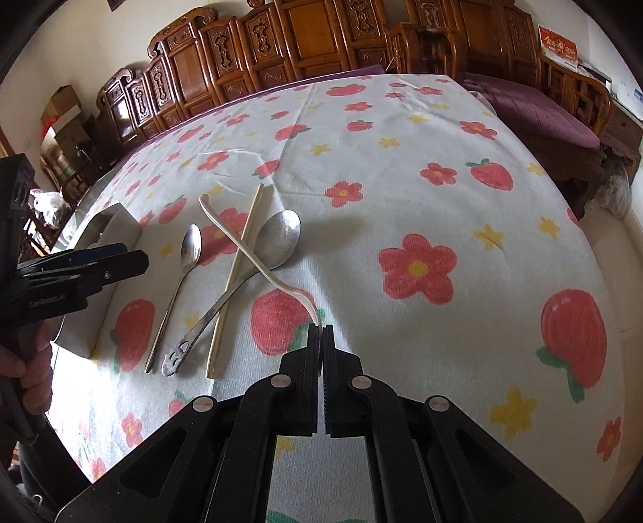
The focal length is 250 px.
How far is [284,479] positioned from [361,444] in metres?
0.051

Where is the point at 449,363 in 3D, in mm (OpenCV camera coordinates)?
(75, 53, 122)

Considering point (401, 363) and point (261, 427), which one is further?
point (401, 363)

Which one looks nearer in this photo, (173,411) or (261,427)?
(261,427)

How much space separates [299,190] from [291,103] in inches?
11.77

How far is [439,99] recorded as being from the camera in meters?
0.304

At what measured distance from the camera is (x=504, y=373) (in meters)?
0.107

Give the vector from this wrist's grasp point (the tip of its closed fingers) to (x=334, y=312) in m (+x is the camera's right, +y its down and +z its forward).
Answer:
(0.008, -0.010, 0.028)

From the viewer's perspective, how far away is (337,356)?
97 millimetres

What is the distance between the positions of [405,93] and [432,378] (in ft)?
1.455

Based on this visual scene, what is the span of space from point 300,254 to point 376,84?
1.431ft

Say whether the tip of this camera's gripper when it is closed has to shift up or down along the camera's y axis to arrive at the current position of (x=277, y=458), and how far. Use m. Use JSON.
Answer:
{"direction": "down", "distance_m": 0.073}

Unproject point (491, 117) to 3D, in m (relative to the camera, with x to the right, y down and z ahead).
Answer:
(0.261, -0.234, 0.254)

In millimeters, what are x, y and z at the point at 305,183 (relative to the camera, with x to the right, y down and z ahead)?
(-15, -88, 237)

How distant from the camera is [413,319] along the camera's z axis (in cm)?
14.2

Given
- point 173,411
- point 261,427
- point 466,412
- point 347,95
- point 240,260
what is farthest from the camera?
point 347,95

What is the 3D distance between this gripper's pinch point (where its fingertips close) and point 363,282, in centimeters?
5.3

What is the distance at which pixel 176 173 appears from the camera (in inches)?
14.00

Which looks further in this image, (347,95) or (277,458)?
(347,95)

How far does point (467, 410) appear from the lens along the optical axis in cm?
10.4

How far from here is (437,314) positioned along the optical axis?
0.457 ft

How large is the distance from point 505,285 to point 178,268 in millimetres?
281

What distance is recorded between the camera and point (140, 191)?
0.377 metres

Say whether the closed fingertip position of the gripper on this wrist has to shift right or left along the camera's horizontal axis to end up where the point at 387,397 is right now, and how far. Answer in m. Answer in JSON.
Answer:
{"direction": "right", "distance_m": 0.021}

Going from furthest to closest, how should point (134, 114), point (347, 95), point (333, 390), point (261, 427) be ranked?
point (134, 114) > point (347, 95) > point (333, 390) > point (261, 427)

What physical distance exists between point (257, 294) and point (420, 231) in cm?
13.1

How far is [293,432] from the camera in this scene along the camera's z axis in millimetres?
67
